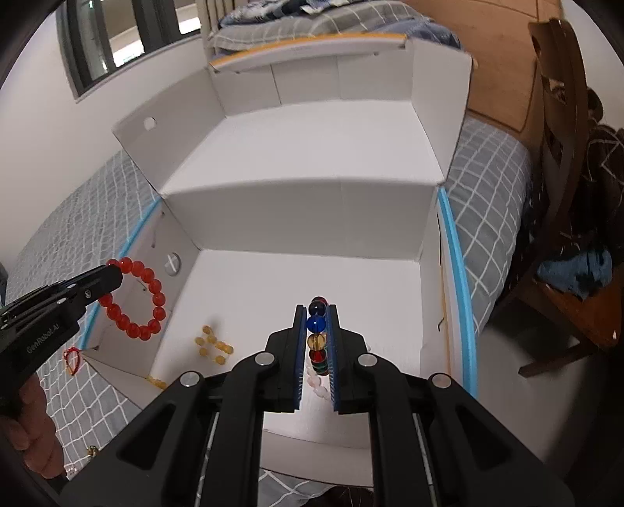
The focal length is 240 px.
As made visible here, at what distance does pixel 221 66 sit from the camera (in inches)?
11.55

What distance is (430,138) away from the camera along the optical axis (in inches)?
8.92

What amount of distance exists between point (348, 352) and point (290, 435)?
17.9cm

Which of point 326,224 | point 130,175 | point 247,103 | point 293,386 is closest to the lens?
point 293,386

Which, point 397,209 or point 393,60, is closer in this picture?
point 397,209

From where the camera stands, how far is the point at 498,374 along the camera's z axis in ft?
1.853

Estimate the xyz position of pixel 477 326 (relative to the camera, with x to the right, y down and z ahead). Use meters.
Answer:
(0.198, 0.089, 0.241)

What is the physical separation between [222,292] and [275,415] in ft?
0.557

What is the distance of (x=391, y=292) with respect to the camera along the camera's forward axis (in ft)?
0.870

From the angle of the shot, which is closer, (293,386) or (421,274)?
(293,386)

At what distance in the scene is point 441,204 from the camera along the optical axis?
0.185 metres

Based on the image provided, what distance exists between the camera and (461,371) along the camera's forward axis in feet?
0.361

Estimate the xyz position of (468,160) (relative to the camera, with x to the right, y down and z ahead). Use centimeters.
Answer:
(29.5, -18.4, 37.9)

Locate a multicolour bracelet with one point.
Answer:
[317, 332]

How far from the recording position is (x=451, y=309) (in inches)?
5.64

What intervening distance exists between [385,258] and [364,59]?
0.299 metres

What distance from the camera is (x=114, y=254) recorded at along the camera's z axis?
15.85 inches
